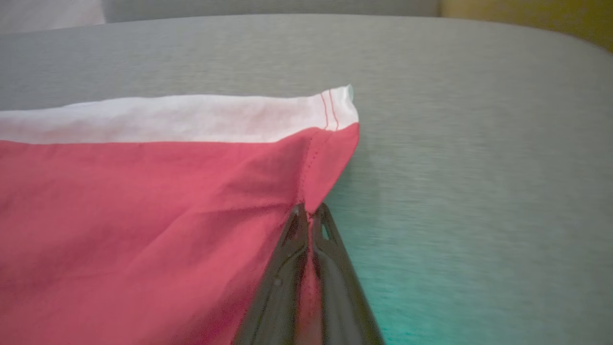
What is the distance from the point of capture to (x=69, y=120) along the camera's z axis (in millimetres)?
132

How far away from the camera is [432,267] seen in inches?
4.21

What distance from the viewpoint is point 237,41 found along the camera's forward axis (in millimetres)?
184

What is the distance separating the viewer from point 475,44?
188mm

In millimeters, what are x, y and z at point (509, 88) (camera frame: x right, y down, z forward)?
(144, -73, 161)

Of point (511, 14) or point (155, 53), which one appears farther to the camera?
point (511, 14)

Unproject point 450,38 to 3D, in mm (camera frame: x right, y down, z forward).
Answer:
(120, -128, 192)

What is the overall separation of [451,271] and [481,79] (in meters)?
0.144

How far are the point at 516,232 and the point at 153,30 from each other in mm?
299

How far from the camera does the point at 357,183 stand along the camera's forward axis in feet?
0.409

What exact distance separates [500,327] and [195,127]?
0.178 m

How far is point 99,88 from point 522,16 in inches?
18.97

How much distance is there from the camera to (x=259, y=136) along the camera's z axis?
13.2cm

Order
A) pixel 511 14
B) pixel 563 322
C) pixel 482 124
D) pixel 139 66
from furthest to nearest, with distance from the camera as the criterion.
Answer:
1. pixel 511 14
2. pixel 139 66
3. pixel 482 124
4. pixel 563 322

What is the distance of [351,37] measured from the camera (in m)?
0.188

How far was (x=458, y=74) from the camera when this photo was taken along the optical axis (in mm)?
167

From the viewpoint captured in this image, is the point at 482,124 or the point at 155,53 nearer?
the point at 482,124

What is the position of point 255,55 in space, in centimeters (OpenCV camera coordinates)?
(-3.8, -10.1, 17.4)

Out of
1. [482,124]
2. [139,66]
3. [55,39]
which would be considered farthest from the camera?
[55,39]

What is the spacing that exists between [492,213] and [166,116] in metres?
0.185

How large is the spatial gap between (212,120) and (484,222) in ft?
0.508

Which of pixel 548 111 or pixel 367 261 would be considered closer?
pixel 367 261

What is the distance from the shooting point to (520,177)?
12.8cm
